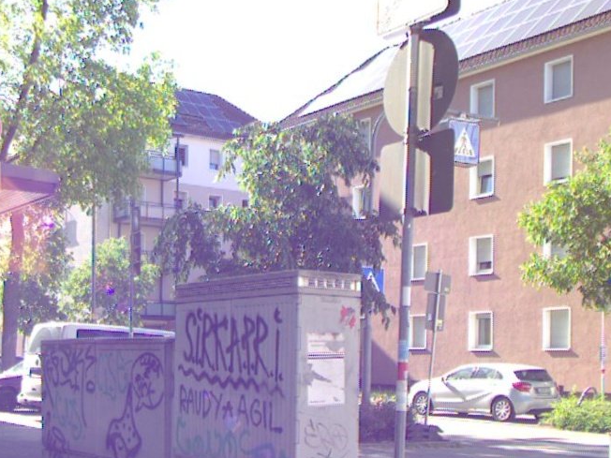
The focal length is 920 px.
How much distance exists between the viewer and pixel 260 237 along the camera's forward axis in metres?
14.8

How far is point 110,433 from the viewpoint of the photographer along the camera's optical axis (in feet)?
24.0

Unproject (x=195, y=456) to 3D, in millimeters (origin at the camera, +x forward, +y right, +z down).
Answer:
(6155, -751, 1488)

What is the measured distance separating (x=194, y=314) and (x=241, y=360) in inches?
25.8

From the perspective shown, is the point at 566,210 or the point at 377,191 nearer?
the point at 377,191

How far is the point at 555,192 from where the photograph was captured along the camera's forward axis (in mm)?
21516

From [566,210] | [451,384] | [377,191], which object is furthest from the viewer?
[451,384]

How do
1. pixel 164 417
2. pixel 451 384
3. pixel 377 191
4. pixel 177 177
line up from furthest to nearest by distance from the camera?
1. pixel 177 177
2. pixel 451 384
3. pixel 164 417
4. pixel 377 191

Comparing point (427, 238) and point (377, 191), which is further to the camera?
point (427, 238)

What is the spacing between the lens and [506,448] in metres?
14.2

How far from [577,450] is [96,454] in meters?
9.21

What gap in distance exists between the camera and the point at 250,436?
564 centimetres

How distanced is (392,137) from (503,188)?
30788 mm

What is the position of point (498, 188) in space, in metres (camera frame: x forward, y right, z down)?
(35.85, 6.92, -1.32)

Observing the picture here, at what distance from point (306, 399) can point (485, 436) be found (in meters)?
11.8

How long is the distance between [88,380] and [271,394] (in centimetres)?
267

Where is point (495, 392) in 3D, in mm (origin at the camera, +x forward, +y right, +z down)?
(23832, 4718, 3999)

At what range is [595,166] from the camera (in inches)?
878

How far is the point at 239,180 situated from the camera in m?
14.4

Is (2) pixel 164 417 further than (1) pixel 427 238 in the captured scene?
No

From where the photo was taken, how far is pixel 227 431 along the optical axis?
5.85 metres

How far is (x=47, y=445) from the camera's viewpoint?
8.43m

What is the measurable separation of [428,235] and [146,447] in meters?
31.9
